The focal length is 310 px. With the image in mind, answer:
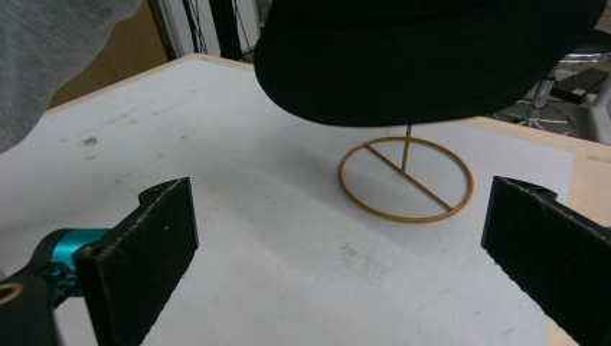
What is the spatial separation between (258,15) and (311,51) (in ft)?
9.71

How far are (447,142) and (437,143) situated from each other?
0.01 m

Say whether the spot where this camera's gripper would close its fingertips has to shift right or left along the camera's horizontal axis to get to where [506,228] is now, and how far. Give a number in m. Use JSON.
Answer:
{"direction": "right", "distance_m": 0.046}

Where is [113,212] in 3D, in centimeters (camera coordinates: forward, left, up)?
(37.3, 23.0, -4.8)

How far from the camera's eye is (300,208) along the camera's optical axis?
35.6cm

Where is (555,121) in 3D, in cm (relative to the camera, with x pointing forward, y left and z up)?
(136.3, -109.8, 22.2)

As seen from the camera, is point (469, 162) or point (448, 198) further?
point (469, 162)

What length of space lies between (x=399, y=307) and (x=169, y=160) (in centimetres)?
35.6

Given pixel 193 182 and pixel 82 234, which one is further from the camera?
pixel 193 182

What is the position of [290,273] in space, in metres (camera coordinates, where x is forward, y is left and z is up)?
(0.292, 0.014, -0.094)

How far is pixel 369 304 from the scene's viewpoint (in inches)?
10.31

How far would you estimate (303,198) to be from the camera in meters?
0.37

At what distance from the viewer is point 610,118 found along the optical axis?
141.6 centimetres

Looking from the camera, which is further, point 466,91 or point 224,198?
point 224,198

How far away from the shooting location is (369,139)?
1.487ft

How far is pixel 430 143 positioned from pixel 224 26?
1359mm

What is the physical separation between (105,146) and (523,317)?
570 millimetres

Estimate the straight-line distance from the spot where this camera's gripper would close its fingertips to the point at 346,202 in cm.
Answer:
24.9

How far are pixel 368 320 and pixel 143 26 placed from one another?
7.227 feet

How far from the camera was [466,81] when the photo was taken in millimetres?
184

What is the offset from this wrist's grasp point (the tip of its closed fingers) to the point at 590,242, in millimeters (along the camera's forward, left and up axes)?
(-51, -48, -7)

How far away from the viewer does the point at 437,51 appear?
7.43 inches

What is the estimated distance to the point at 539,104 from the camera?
4.278ft

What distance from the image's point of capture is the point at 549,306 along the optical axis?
0.235ft

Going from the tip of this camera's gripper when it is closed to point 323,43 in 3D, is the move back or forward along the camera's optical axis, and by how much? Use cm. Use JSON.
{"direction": "forward", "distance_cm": 10.0}

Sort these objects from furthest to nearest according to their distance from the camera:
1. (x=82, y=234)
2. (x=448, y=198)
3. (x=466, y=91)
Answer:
(x=448, y=198) → (x=466, y=91) → (x=82, y=234)

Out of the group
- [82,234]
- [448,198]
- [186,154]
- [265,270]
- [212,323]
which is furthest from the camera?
[186,154]
